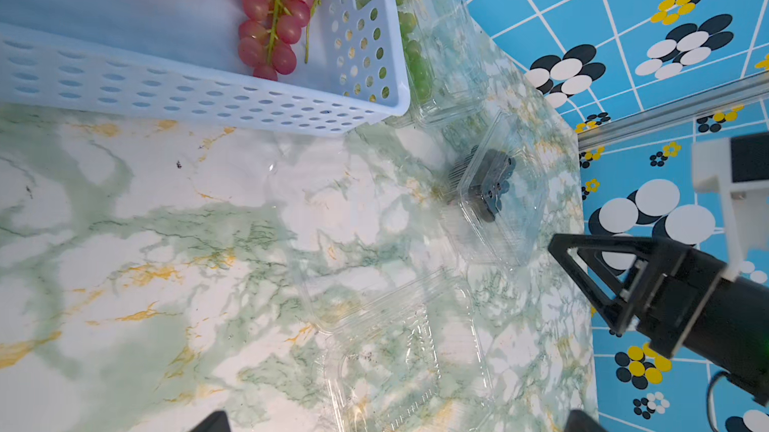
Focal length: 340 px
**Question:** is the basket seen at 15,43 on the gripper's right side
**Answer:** no

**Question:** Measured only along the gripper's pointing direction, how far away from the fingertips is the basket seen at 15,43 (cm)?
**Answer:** Approximately 7.6 cm.

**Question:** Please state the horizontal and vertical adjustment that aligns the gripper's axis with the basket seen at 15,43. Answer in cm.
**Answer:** Move 13.6 cm left and 9.1 cm up.

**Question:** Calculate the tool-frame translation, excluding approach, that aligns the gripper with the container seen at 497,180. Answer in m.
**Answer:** Shift 0.132 m right and 0.044 m down.

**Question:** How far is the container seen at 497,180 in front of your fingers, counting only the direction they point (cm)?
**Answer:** About 34.5 cm, forward only.

